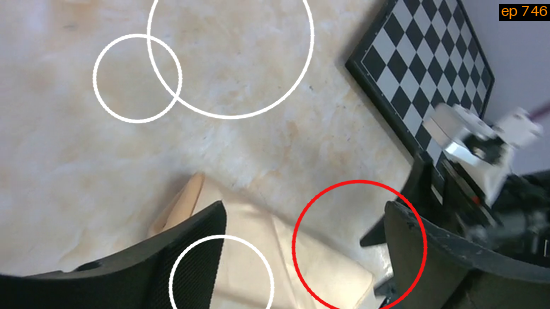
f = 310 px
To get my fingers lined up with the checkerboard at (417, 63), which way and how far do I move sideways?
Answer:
Right 16.7 cm
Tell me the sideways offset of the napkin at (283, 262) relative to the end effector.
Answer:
Left 2.3 cm
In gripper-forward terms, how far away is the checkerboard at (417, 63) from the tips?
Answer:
Approx. 33.4 cm
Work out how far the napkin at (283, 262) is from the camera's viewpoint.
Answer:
Approx. 32.7 cm
